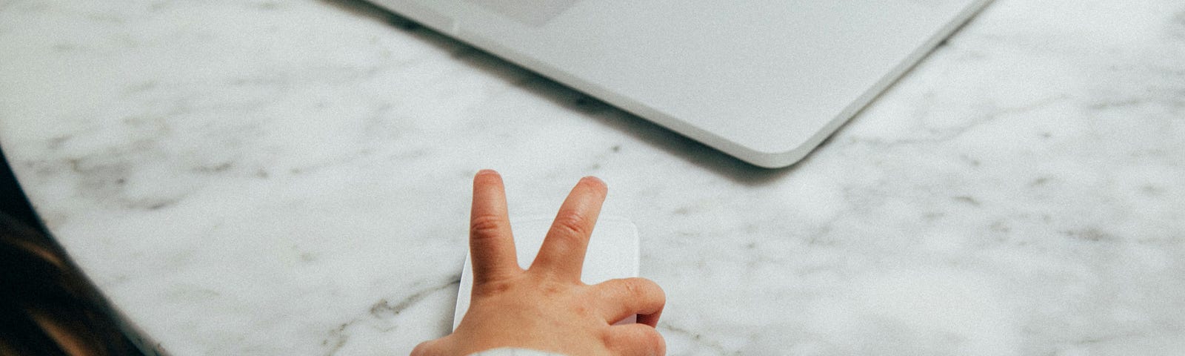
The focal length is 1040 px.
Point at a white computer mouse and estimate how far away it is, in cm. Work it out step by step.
Position in the image: (598, 256)
Endpoints: (462, 273), (638, 242)
Apparent span = sqrt((638 - 462)**2 + (273 - 242)**2) = 179 px
Physical span ~ 5.8 cm
Distance from the camera = focal length * physical span / apparent span = 1040 * 5.8 / 179 = 33.7 cm
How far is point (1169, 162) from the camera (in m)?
0.370
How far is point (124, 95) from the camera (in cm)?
44.4
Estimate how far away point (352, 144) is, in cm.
40.7
